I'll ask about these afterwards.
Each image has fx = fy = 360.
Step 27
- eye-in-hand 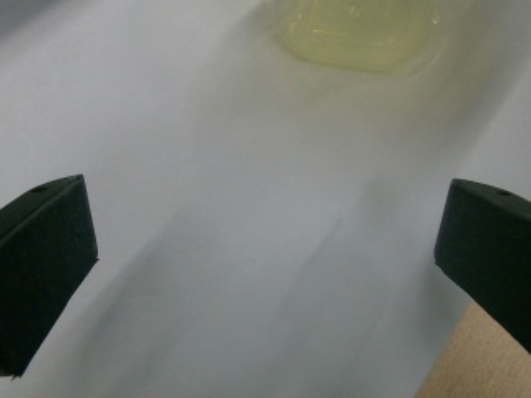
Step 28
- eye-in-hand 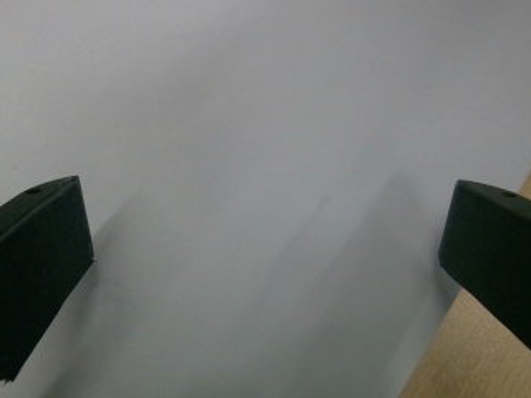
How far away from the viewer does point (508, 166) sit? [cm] Around 12 centimetres.
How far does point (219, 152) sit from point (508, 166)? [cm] Around 9 centimetres.
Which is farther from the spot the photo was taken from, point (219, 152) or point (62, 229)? Point (219, 152).
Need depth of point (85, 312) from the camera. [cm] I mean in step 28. Around 9 centimetres.
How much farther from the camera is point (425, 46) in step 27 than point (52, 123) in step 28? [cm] 5 centimetres.
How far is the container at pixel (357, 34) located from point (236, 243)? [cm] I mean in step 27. Around 11 centimetres.
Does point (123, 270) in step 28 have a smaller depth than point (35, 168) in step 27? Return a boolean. True
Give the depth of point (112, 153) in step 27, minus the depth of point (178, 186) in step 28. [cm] 2 centimetres.
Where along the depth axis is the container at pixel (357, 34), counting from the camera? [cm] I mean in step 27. Around 16 centimetres.
